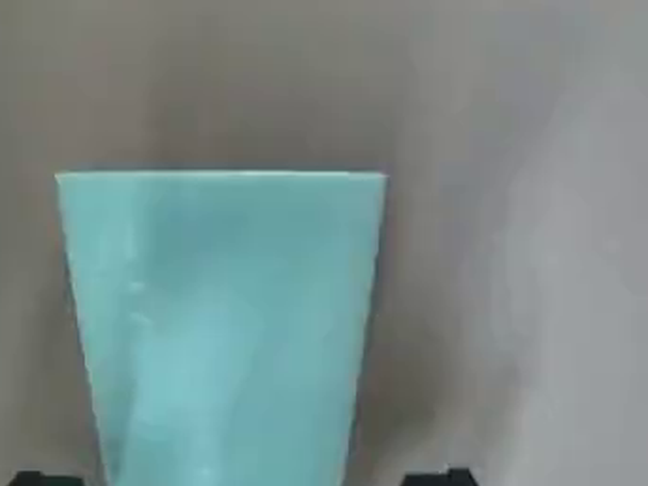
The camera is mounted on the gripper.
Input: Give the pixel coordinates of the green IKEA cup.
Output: column 221, row 355
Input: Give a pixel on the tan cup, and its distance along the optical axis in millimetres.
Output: I can't tell, because I don't see any tan cup.
